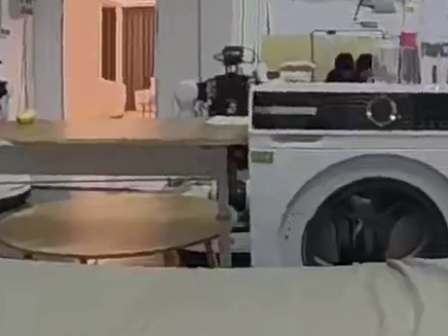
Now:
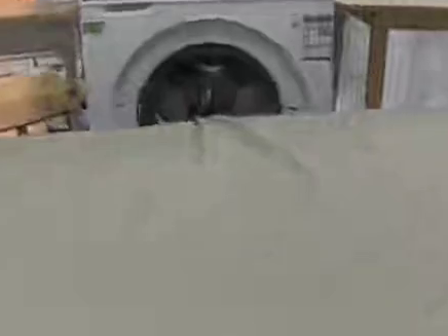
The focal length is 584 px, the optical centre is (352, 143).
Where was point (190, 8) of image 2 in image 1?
[364, 142]
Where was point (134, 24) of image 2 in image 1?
[305, 155]
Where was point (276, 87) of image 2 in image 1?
[445, 223]
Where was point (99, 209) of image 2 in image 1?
out of view
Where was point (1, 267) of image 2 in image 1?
out of view
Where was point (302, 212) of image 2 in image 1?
out of view
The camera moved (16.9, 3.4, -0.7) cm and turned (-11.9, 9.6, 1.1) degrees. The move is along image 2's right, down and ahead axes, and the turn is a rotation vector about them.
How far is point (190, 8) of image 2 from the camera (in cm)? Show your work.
Same point in image 1: (364, 142)
Lens distortion: too large to triangulate
Depth: about 125.4 cm
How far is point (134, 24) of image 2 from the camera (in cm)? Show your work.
Same point in image 1: (305, 155)
Lens distortion: too large to triangulate
Depth: about 124.0 cm
